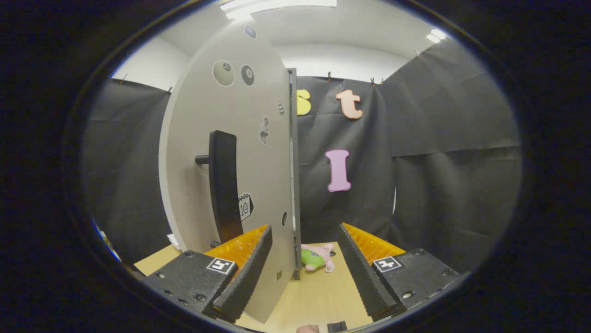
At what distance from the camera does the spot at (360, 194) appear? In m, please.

0.931m

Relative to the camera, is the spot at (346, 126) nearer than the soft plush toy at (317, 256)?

No

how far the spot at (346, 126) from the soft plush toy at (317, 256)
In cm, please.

91.4cm

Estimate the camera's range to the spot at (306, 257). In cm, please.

58.4cm

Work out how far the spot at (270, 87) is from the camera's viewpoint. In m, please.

0.317m

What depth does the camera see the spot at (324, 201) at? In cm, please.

94.8cm

